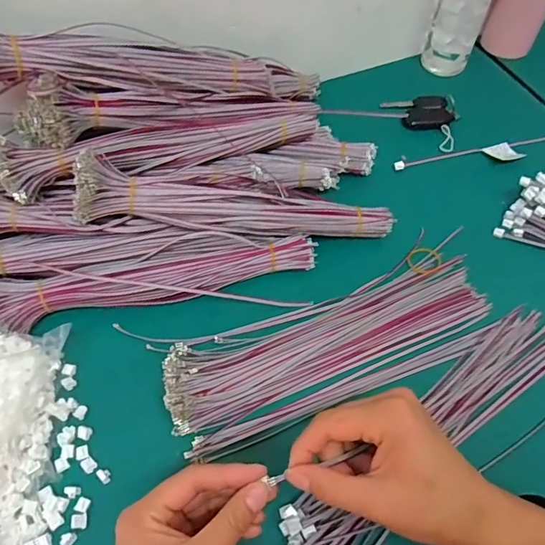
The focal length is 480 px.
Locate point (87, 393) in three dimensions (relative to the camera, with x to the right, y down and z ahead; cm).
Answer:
(-15.5, 10.1, 39.9)

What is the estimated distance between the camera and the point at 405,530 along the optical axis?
262 mm

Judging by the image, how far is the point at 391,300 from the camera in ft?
1.484

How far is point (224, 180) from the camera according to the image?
0.441 m

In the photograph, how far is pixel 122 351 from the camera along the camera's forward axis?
41.7cm

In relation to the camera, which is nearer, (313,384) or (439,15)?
(313,384)

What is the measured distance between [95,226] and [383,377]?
0.283 metres

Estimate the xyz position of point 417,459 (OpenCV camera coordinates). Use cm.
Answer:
(8.0, 10.3, 26.2)

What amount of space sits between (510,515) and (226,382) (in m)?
0.216

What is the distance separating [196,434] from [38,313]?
0.178 m

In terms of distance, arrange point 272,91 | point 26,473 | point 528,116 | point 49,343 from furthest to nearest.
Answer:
point 528,116
point 272,91
point 49,343
point 26,473

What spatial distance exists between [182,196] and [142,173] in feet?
0.194

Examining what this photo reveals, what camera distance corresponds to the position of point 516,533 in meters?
0.261

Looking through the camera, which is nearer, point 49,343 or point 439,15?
point 49,343

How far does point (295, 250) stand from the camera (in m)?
0.450

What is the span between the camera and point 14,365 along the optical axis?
1.267ft

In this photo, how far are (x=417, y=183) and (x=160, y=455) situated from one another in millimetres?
405

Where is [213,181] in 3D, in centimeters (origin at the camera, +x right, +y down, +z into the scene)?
(-5.5, -8.5, 44.2)

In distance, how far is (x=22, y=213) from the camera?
41.0cm

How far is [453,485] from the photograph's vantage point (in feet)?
0.870

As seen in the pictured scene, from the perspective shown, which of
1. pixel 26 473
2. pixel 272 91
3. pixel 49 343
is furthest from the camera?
pixel 272 91

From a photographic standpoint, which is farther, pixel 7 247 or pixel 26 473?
pixel 7 247

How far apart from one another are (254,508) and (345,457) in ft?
0.211
